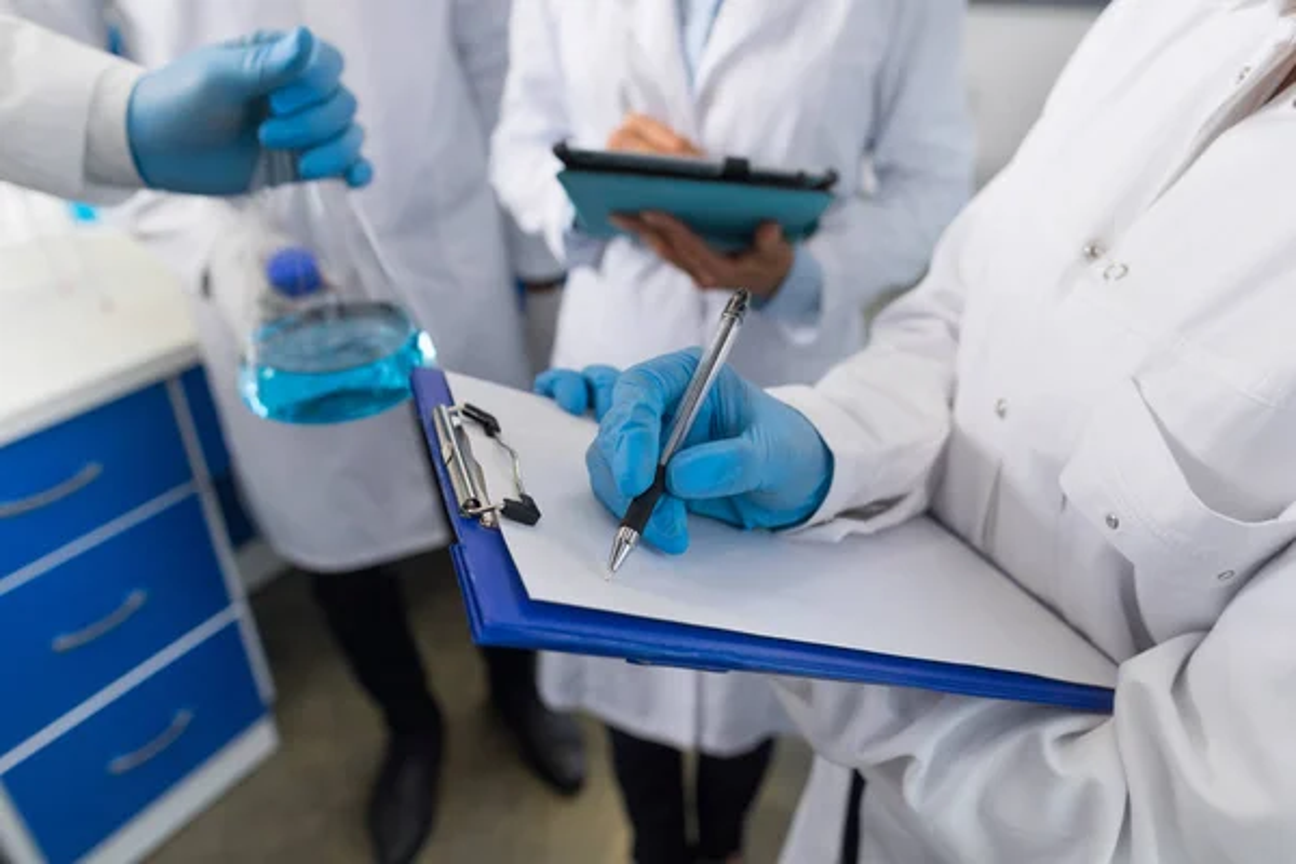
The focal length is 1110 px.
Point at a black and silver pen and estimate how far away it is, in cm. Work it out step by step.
Location: (679, 428)
Edge pixels: (610, 577), (746, 292)
Size in pixels = sqrt((746 - 610)^2 + (577 - 292)^2) = 316 px
Physical size: about 15.0 cm
Depth = focal length * physical size / size in pixels = 1110 * 15.0 / 316 = 52.7 cm
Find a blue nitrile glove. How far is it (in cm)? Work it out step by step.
Location: (245, 115)
Edge pixels: (126, 130), (355, 102)
Size in pixels = sqrt((355 - 126)^2 + (130 - 102)^2) = 231 px
Physical size: about 15.4 cm
Depth = focal length * physical size / size in pixels = 1110 * 15.4 / 231 = 74.0 cm
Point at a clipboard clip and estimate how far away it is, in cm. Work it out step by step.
Location: (474, 471)
Edge pixels: (443, 407), (519, 523)
Size in pixels = sqrt((519 - 443)^2 + (523 - 407)^2) = 139 px
Physical size: about 6.3 cm
Depth = focal length * physical size / size in pixels = 1110 * 6.3 / 139 = 50.3 cm
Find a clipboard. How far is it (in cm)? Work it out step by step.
Location: (659, 636)
Edge pixels: (452, 525), (1107, 707)
Size in pixels = sqrt((1107 - 452)^2 + (707 - 525)^2) = 680 px
Physical size: about 28.8 cm
Depth = focal length * physical size / size in pixels = 1110 * 28.8 / 680 = 47.0 cm
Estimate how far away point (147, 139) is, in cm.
74.8
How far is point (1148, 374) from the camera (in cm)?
53.3
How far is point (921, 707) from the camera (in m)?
0.593
